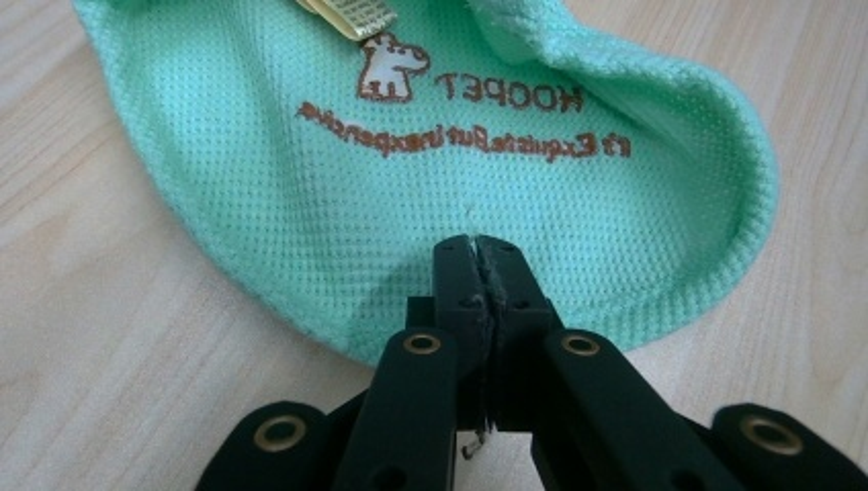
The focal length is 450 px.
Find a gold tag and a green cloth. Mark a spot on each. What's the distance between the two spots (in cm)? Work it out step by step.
Gold tag: pixel (365, 25), depth ≈ 11.2 cm
Green cloth: pixel (568, 144), depth ≈ 11.6 cm
Gap in the image plane ≈ 6.0 cm
Depth gap = 11.6 - 11.2 = 0.4 cm
Distance = sqrt(gap in the image plane^2 + depth gap^2) = sqrt(6.0^2 + 0.4^2) = 6.0 cm
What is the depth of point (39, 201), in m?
0.11
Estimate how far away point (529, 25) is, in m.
0.11
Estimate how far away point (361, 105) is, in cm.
10.9
